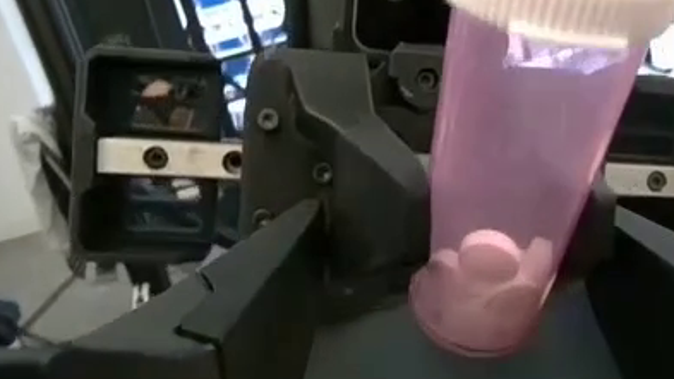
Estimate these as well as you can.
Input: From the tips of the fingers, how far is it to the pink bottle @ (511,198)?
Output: 34 millimeters
